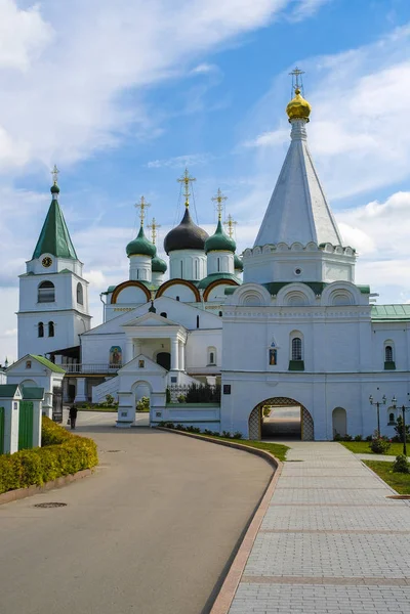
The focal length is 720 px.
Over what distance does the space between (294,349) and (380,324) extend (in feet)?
10.6

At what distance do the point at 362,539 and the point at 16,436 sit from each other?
7014 millimetres

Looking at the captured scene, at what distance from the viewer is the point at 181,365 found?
39469mm

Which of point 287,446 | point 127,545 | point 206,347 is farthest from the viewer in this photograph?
point 206,347

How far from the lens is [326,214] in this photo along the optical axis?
28438 mm

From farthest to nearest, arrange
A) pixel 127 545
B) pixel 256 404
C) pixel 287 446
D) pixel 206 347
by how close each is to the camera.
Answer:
pixel 206 347
pixel 256 404
pixel 287 446
pixel 127 545

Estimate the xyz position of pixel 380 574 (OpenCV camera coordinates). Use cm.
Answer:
(158, 241, 646)

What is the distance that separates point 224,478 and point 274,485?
5.27 ft

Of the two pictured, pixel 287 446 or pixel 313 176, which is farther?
pixel 313 176

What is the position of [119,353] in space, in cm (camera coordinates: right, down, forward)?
(-511, 278, 4284)

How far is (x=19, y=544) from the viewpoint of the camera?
25.8 ft

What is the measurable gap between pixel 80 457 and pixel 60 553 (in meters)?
6.31

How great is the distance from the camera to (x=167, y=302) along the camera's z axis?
143 feet

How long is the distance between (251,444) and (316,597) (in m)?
15.7

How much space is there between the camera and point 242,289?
26609mm

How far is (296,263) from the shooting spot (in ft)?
89.8

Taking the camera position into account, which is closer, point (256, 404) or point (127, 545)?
point (127, 545)

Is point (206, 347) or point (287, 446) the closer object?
point (287, 446)

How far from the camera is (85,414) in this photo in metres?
33.0

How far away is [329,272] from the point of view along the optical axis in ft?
90.3

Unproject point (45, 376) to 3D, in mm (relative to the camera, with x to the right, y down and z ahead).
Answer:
(-5750, 2496, 25906)

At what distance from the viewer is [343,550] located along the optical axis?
7.48m

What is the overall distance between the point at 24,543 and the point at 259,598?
325 cm
